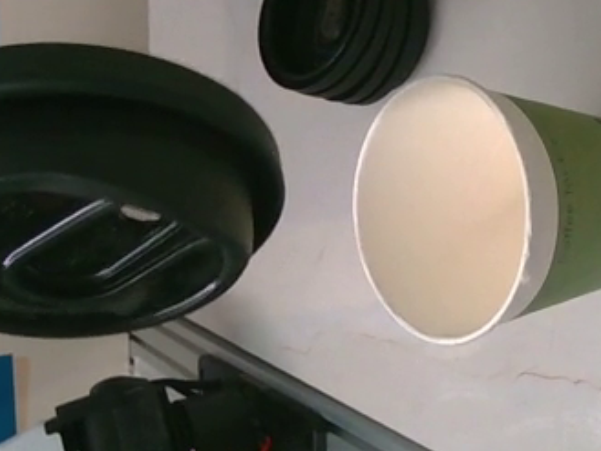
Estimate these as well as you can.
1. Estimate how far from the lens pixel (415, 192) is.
Maybe 10.8 inches.
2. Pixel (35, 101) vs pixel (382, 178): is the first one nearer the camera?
yes
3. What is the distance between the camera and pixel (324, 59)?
15.5 inches or so.
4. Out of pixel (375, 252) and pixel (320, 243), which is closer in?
The closer one is pixel (375, 252).
